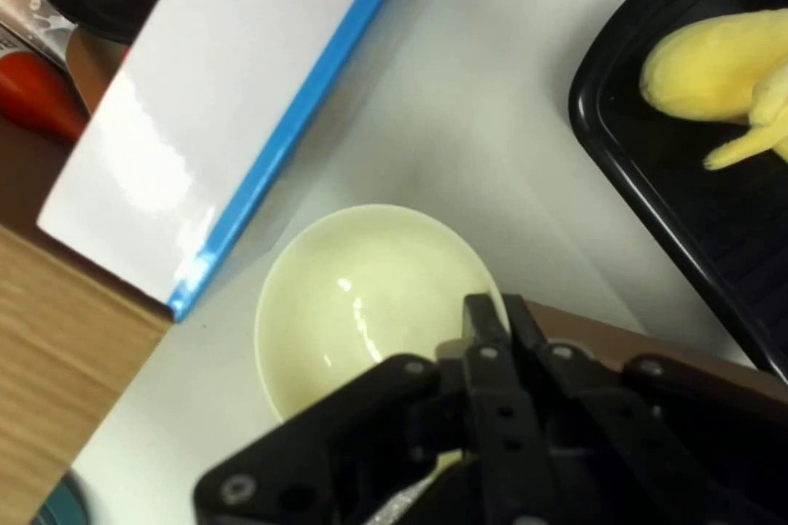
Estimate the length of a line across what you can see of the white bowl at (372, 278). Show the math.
Actual size ≈ 7.8 cm
Opposite edges: (254, 339), (472, 249)
Size in pixels = √((472 - 254)² + (339 - 249)²) = 236 px
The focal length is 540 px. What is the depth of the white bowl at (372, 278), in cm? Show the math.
Distance = focal length · actual size / size in pixels = 540 · 7.8 / 236 = 17.8 cm
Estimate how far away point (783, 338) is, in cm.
31.9
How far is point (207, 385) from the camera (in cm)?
33.3
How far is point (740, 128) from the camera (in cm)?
30.4
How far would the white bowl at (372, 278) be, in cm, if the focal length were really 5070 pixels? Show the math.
Distance = focal length · actual size / size in pixels = 5070 · 7.8 / 236 = 167.6 cm
